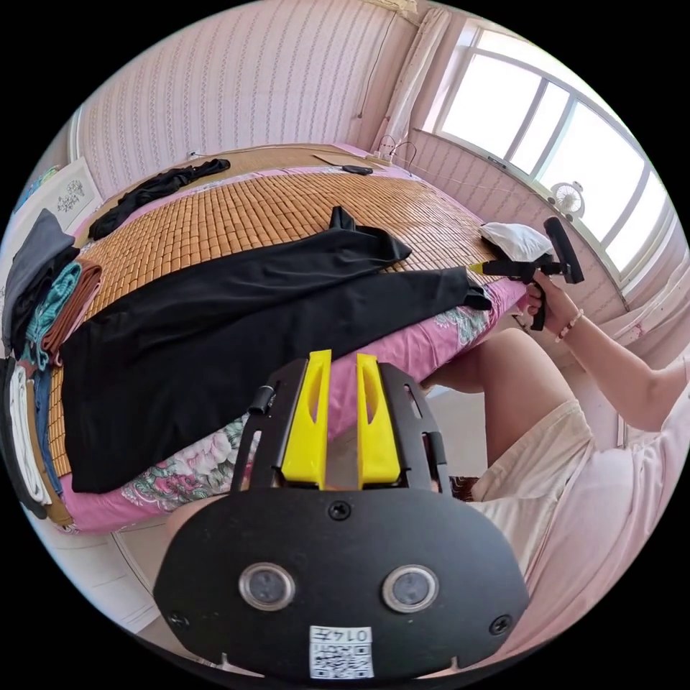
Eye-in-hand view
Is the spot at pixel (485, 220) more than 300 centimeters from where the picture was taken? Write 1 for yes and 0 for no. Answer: 0
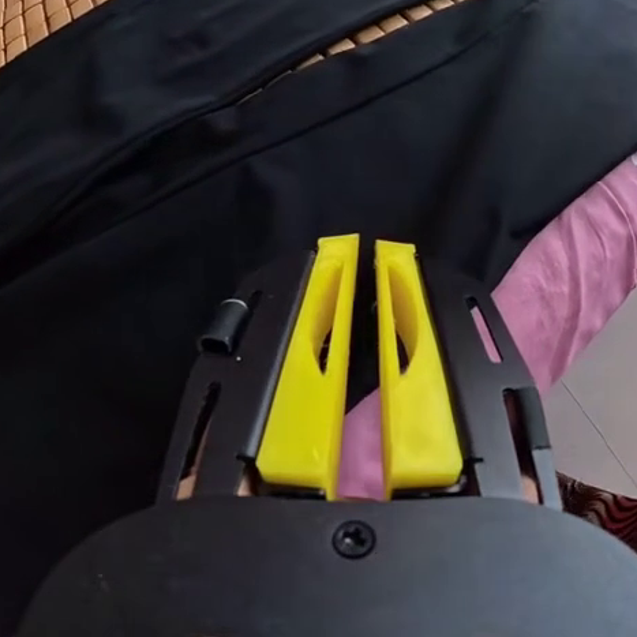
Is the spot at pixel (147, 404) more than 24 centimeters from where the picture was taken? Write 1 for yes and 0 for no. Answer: 0
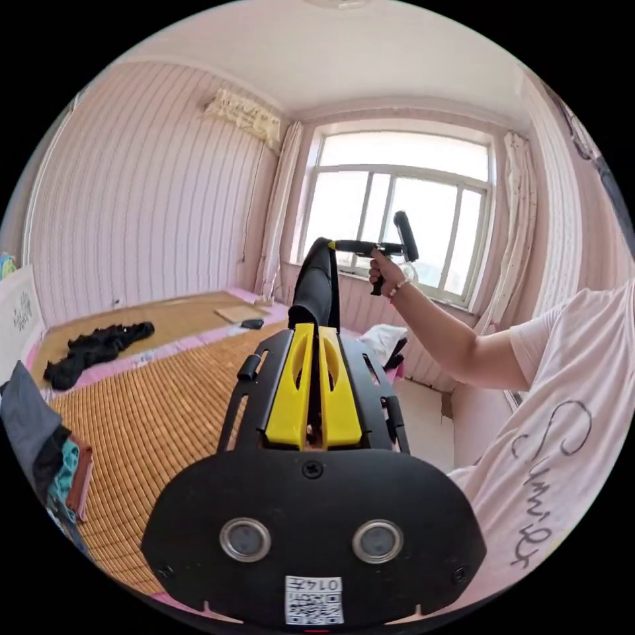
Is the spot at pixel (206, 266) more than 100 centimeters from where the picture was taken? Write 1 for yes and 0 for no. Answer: 1
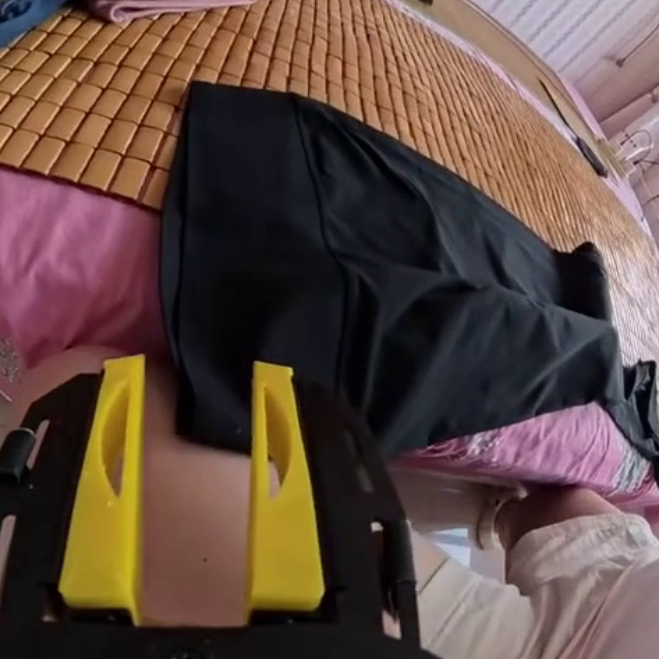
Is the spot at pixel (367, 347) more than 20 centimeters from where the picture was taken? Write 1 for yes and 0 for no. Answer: 1
